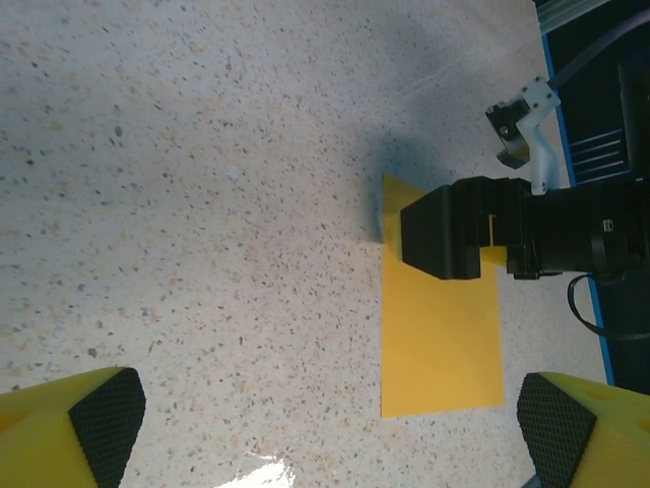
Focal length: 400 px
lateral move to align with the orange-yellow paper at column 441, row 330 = right: 97 millimeters
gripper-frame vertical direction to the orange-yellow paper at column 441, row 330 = down
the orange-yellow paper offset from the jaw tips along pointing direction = 209 millimeters
